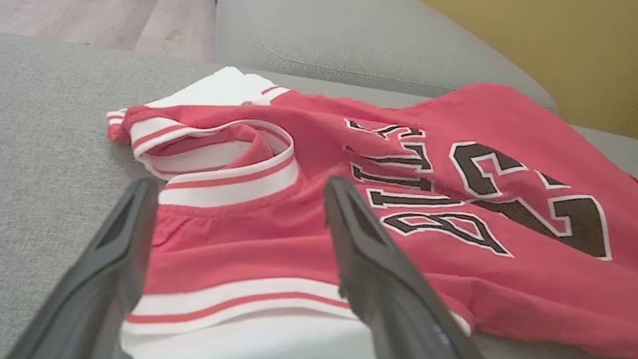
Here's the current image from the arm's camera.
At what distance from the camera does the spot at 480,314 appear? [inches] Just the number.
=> 8.8
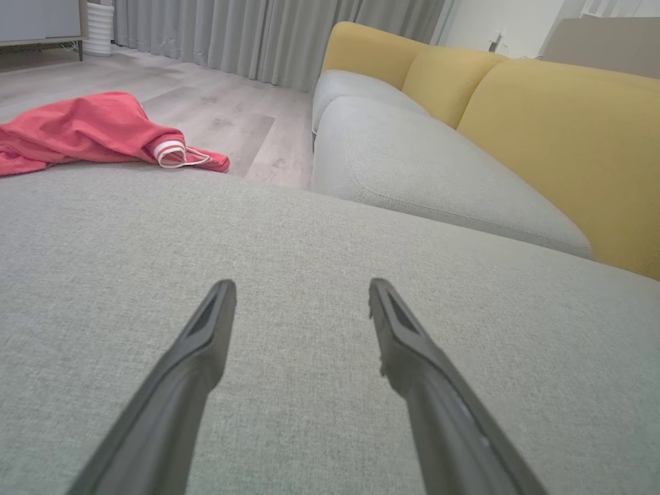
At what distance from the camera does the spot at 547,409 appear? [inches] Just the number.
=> 9.2
